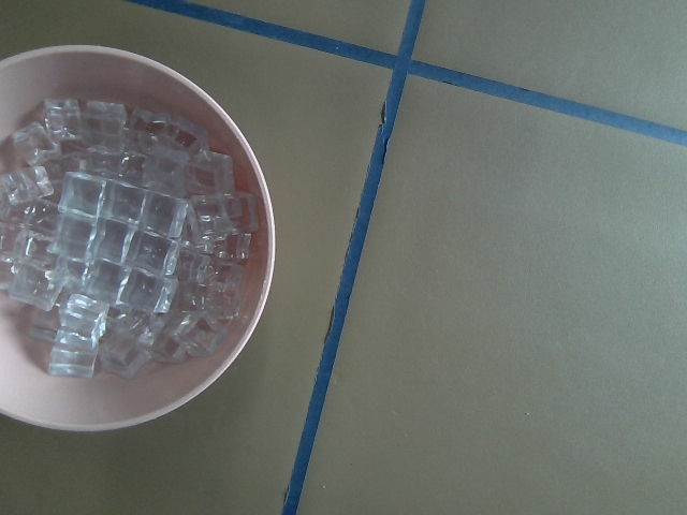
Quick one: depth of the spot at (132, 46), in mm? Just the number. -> 347
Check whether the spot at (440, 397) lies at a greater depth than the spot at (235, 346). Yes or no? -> Yes.
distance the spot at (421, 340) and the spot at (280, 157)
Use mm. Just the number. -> 165
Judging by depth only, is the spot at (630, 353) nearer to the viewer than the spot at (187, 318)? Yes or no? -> No.
